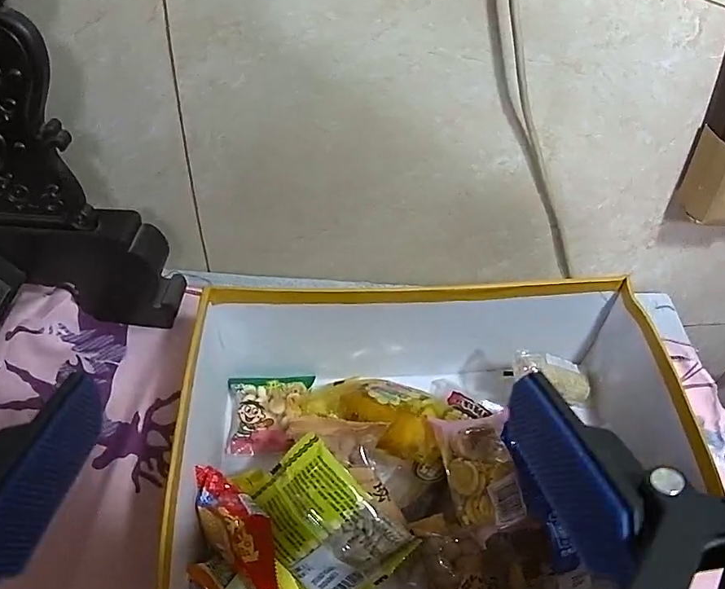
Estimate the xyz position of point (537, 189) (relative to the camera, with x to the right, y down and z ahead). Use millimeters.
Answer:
(161, -92, 432)

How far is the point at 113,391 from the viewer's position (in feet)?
1.308

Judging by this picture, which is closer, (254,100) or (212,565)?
(212,565)

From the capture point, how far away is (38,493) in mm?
74

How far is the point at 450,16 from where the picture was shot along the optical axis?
12.60 inches

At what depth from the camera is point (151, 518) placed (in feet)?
1.071

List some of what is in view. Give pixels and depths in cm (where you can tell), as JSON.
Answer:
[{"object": "green-yellow seed packet", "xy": [338, 521], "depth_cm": 28.2}, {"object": "red packet", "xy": [236, 529], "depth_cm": 27.4}, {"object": "cable", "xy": [517, 41]}]

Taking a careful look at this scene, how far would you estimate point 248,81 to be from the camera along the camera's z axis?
1.179ft

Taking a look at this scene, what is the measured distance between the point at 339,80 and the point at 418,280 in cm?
23.0

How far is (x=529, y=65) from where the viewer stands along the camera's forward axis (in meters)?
0.346

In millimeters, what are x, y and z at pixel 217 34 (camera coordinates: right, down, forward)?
(-107, -195, 329)

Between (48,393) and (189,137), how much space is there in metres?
0.265

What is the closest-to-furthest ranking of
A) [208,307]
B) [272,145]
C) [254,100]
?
[208,307] < [254,100] < [272,145]

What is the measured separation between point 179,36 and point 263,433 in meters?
0.314

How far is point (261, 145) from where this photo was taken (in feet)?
1.321

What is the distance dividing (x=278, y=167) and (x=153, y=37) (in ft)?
0.508

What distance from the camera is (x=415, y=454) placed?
0.335m

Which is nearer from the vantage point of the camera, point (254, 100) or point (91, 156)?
point (254, 100)
